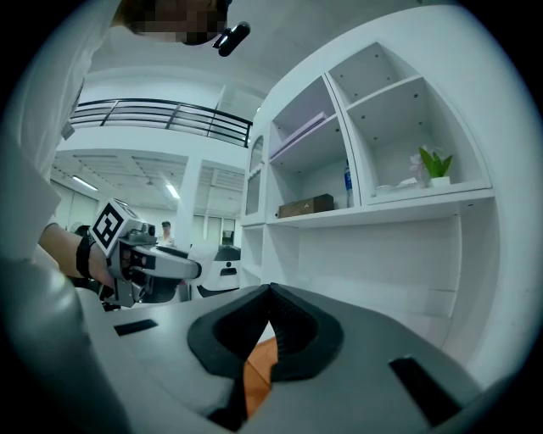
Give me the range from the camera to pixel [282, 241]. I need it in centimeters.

Roughly 63.6 centimeters.

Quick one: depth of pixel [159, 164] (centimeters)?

Roughly 229.5 centimeters.

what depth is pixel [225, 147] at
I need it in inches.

Roughly 83.0 inches.

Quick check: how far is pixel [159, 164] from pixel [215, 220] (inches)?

Roughly 103.5 inches.

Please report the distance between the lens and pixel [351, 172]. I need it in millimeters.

Roughly 287 millimeters.

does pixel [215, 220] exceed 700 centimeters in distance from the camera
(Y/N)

N.

